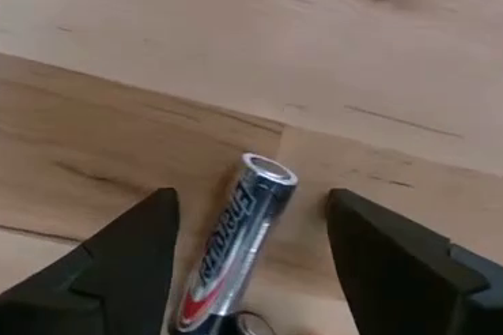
For a straight-on approach to the silvery battery at pixel (233, 252), shift the end effector 7 mm left and 5 mm down.
Seen from the camera, the silvery battery at pixel (233, 252) lies at a depth of 99 mm.
